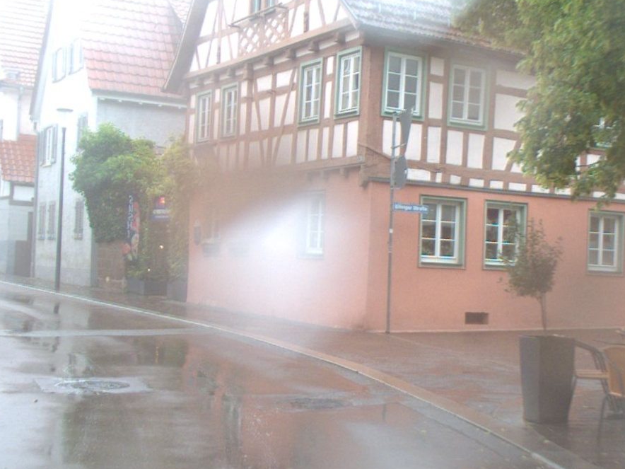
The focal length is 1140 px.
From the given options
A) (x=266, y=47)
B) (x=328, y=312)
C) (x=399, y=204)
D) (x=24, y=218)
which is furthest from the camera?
(x=24, y=218)

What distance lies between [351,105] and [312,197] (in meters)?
2.50

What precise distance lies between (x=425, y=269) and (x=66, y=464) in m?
14.1

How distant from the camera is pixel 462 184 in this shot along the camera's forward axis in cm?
2234

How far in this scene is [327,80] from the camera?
2275 cm

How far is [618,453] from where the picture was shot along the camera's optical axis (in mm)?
8643

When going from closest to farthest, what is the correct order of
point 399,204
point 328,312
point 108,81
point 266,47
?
point 399,204 < point 328,312 < point 266,47 < point 108,81

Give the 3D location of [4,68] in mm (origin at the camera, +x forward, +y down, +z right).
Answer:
(49553, -6727, -13018)

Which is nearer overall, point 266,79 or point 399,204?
point 399,204

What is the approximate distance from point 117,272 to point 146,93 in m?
5.87

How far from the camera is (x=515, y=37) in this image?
13750 millimetres

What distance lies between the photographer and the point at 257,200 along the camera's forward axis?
25723 mm

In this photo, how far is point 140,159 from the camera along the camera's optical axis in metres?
33.6

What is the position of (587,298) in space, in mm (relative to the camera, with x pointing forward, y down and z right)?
(23672, 1287, 5765)

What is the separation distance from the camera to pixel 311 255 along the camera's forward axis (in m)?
23.4

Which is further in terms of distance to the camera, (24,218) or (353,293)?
(24,218)

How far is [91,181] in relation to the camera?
3338cm

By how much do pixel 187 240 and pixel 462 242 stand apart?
9.45m

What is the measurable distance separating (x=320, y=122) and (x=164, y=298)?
357 inches

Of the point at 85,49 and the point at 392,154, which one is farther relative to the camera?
the point at 85,49

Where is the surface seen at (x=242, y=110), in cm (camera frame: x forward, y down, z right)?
(2626, -269, -159)

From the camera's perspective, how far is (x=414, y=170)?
2185cm

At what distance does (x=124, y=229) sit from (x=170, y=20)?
28.7ft
